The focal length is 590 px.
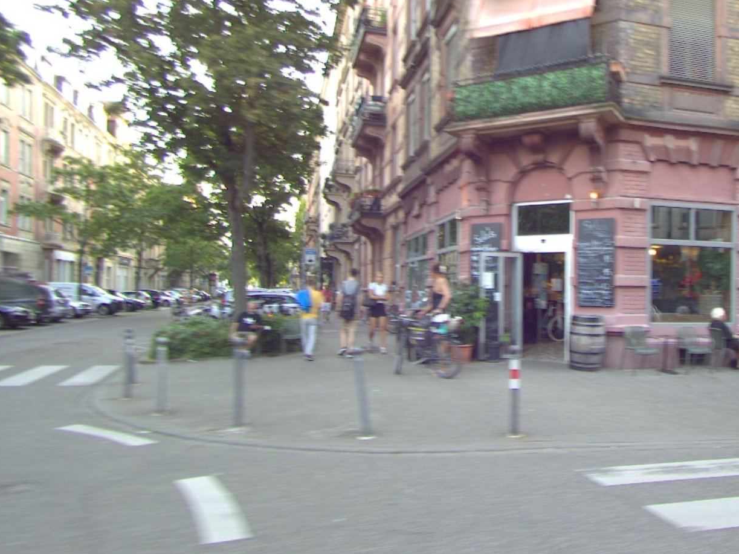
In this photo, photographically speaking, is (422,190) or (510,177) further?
(422,190)

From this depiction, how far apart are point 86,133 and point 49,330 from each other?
39012 millimetres

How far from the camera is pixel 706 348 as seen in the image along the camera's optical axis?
1046 centimetres

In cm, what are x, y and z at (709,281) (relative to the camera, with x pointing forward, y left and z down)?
(1110, -681, 8)

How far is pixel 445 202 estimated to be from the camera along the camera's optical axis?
1409 centimetres

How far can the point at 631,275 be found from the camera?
34.7 feet

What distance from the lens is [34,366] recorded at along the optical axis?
496 inches

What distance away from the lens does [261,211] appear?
42945 millimetres

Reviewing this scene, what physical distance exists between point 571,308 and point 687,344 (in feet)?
7.00

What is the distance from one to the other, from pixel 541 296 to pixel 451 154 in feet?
14.8

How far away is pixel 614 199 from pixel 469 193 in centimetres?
307

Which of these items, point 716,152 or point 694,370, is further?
point 716,152

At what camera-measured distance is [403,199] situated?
19500mm

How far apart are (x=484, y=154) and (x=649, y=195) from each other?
3.36m

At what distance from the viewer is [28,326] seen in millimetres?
24321

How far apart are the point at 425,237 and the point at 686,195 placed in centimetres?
680

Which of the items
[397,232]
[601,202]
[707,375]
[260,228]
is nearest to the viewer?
[707,375]

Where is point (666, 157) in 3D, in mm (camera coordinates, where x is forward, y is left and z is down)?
(10774, -5704, -2211)

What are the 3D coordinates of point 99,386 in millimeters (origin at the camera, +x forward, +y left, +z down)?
(10089, 4195, 1680)

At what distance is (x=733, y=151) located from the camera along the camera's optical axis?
1096 cm

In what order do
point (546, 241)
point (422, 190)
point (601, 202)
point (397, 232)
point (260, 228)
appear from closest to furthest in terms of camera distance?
point (601, 202) < point (546, 241) < point (422, 190) < point (397, 232) < point (260, 228)

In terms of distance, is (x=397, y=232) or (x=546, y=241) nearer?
(x=546, y=241)

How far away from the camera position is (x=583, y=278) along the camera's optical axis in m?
10.8
